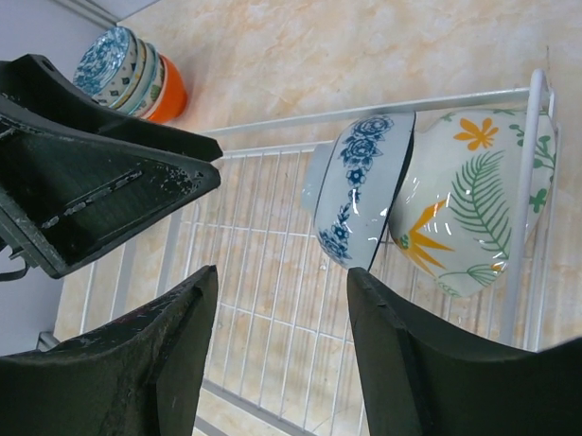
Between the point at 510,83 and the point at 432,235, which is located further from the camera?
the point at 510,83

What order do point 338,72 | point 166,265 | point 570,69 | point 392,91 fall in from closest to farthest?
1. point 570,69
2. point 392,91
3. point 338,72
4. point 166,265

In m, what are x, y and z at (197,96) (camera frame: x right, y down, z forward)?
(-0.147, -0.190, 0.580)

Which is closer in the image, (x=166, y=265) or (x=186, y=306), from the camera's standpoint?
(x=186, y=306)

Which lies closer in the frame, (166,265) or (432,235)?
(432,235)

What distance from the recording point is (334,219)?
0.220 m

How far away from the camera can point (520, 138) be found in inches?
6.95

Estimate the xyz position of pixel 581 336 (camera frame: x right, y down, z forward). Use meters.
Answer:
(0.199, 0.081, 0.250)

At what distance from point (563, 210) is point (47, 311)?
964 millimetres

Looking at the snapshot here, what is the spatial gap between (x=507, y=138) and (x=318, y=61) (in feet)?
0.992

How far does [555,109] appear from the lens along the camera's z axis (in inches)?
10.66

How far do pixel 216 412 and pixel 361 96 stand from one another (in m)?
0.405

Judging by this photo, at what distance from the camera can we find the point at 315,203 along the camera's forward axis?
23.6cm

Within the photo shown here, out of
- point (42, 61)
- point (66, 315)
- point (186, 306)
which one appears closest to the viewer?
point (186, 306)

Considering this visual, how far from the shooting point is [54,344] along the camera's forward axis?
77.4 cm

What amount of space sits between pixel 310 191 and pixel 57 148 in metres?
0.141

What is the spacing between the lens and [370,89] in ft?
1.256

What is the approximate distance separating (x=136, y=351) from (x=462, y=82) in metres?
0.344

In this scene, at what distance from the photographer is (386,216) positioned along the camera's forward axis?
0.202m

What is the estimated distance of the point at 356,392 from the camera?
1.119ft

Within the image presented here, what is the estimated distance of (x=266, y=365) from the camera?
1.350ft

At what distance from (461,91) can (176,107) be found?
1.350ft

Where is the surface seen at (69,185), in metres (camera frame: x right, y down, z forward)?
(-0.098, -0.014, 0.163)
